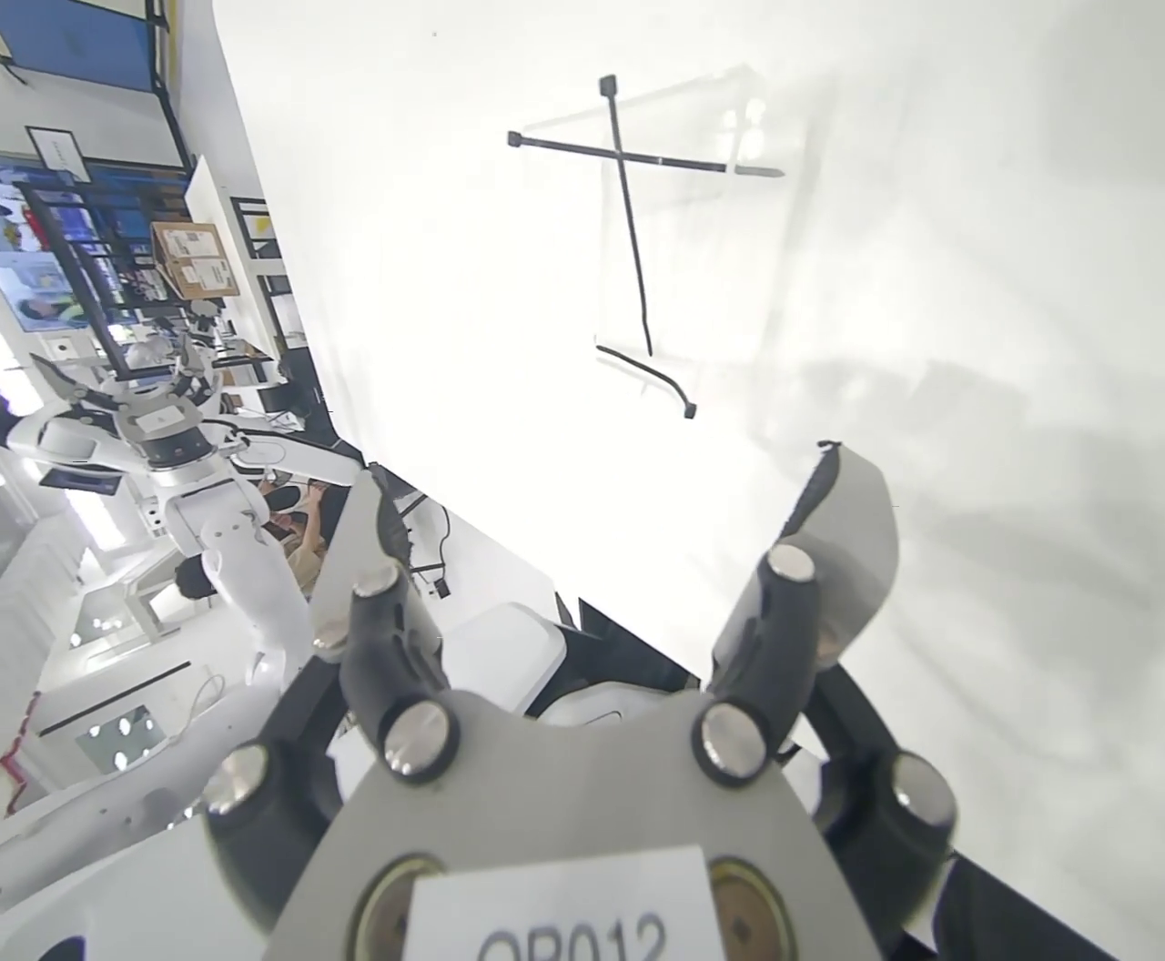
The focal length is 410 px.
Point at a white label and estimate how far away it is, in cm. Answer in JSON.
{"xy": [644, 905], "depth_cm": 4.3}
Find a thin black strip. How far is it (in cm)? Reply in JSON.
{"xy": [184, 665], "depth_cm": 353.4}
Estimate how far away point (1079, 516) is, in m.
0.11
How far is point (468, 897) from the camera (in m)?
0.04
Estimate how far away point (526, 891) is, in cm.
4.4
